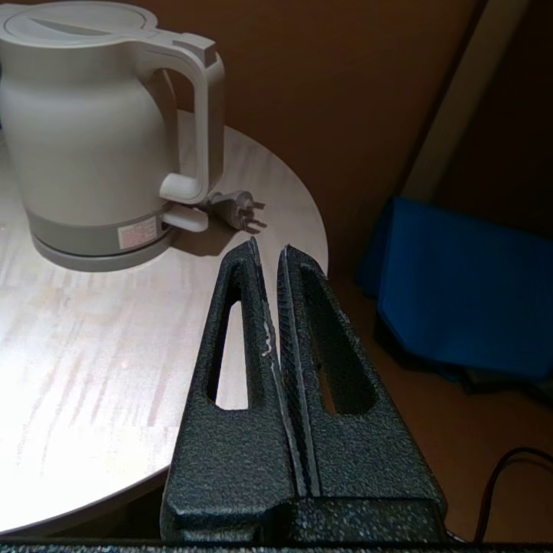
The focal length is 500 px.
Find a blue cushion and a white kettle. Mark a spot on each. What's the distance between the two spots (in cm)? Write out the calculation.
Blue cushion: pixel (471, 283), depth: about 71.4 cm
White kettle: pixel (100, 130), depth: about 34.2 cm
Offset in the image plane: about 45.0 cm
Depth offset = 71.4 - 34.2 = 37.2 cm
Total distance = sqrt(offset in the image plane^2 + depth offset^2) = sqrt(45.0^2 + 37.2^2) = 58.4 cm
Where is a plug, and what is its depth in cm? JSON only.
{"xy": [233, 210], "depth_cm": 44.8}
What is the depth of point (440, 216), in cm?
73.8
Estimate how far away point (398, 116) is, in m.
0.767
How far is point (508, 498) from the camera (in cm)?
58.3
